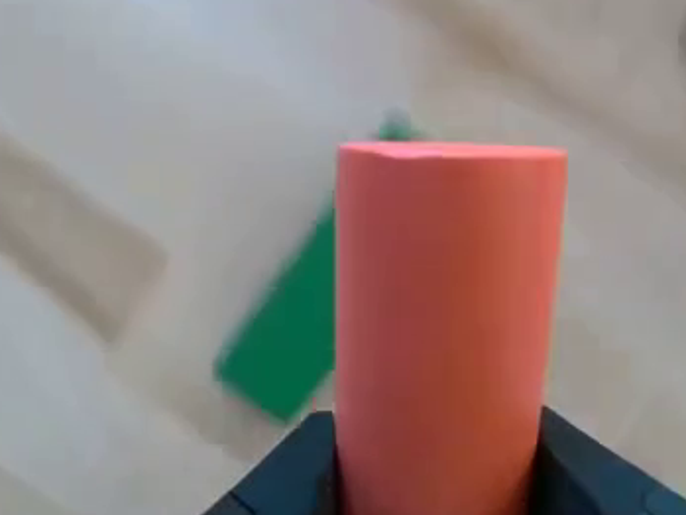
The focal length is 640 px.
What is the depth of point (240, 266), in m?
0.169
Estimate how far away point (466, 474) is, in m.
0.081
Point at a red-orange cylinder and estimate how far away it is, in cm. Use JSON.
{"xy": [447, 207], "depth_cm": 7.1}
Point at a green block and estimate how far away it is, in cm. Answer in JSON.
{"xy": [276, 362], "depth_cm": 15.9}
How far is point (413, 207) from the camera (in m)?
0.071
